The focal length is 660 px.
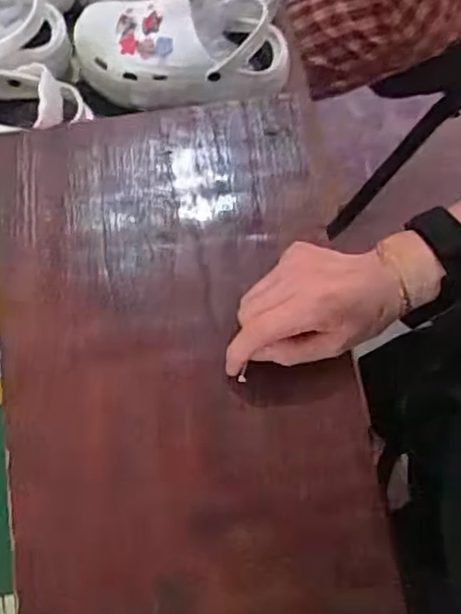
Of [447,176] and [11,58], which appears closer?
[11,58]

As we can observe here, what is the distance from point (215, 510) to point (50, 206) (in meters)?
0.260

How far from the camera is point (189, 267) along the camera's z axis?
49.9cm

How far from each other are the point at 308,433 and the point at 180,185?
8.43 inches

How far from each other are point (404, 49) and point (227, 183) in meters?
0.793

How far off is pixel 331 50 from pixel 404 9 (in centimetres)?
12.3

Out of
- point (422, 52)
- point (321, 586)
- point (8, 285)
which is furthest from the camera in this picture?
point (422, 52)

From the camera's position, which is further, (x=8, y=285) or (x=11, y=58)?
(x=11, y=58)

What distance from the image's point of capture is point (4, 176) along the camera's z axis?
1.673 feet

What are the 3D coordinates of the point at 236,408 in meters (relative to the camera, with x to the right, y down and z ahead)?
(0.003, 0.071, 0.447)

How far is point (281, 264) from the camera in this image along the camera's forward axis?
44.8cm

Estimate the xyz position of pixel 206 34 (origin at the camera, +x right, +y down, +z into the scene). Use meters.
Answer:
(-0.031, -0.324, 0.834)

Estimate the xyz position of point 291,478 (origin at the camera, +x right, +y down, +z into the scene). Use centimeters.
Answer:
(4.1, 11.6, 43.3)

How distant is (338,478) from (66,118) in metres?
0.535

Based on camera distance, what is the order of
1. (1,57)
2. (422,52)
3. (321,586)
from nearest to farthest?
1. (321,586)
2. (1,57)
3. (422,52)

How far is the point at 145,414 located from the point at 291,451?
104 mm

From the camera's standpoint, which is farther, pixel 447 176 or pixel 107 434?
pixel 447 176

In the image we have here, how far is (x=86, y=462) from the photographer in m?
0.426

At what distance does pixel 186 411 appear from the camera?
0.449 metres

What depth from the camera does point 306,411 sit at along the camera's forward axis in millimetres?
445

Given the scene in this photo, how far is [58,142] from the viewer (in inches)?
20.49

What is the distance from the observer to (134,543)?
1.350ft

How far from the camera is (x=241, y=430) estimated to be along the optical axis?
0.443m
